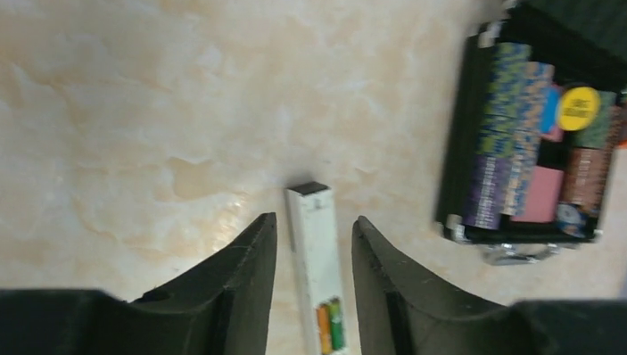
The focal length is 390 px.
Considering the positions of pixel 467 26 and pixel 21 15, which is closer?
pixel 21 15

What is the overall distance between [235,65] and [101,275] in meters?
0.158

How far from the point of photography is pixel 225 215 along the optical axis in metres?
0.270

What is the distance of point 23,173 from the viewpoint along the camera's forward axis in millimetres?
206

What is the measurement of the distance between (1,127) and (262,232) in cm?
17.1

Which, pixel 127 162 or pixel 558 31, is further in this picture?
pixel 558 31

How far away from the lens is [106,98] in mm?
221

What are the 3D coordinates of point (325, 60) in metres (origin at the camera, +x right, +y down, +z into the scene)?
(0.009, -0.090, 0.295)

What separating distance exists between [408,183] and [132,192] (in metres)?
0.237

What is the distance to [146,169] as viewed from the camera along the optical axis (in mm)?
238

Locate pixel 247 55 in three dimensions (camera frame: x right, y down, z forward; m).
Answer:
(-0.045, -0.083, 0.262)

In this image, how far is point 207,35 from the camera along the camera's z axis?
24.6 cm

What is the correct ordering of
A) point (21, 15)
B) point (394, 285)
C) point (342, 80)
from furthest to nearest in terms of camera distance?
point (342, 80) → point (21, 15) → point (394, 285)

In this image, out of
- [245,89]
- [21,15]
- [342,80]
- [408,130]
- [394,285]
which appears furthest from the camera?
[408,130]

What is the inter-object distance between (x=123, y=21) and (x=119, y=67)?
26 millimetres

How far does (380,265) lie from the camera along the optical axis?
95 mm

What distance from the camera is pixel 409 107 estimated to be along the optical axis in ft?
1.145

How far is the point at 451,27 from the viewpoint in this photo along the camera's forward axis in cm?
36.3

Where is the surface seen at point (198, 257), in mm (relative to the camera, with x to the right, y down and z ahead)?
(-79, 55, 264)

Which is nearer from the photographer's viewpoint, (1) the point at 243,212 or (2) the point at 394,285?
(2) the point at 394,285

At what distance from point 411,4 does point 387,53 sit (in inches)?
1.99

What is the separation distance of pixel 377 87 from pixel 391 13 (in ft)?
0.207

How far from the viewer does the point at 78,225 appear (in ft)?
0.731
